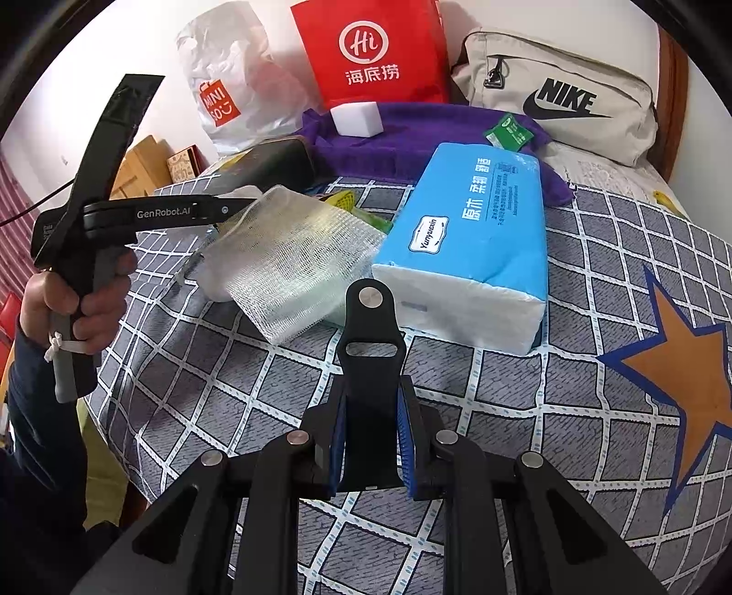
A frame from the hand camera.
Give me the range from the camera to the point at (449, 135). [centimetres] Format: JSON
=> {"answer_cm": 33}
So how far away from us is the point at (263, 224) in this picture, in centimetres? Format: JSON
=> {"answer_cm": 17}
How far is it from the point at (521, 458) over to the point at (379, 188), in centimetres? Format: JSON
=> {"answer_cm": 27}
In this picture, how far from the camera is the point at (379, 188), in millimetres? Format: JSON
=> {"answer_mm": 272}
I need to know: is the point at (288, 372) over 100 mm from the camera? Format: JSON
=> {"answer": true}
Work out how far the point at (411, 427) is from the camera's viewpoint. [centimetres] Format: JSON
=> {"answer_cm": 8}
